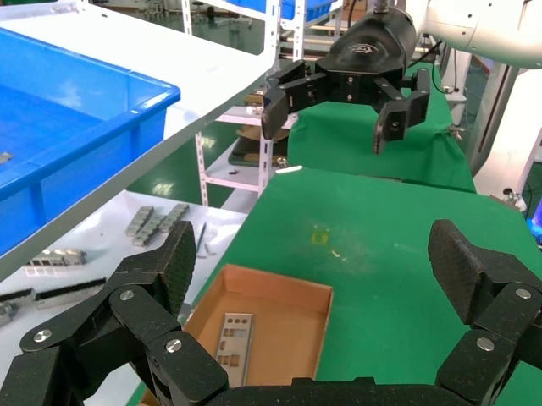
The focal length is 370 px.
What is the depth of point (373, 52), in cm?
32.9
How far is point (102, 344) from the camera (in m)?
0.098
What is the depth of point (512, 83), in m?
1.614
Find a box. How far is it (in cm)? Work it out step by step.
Location: (288, 302)
Opposite edges: (248, 362), (268, 272)
Size in pixels = √((268 − 248)² + (362 − 272)²) = 92 px
Actual size ≈ 13.6 cm
Depth = focal length × actual size / size in pixels = 370 × 13.6 / 92 = 54.7 cm
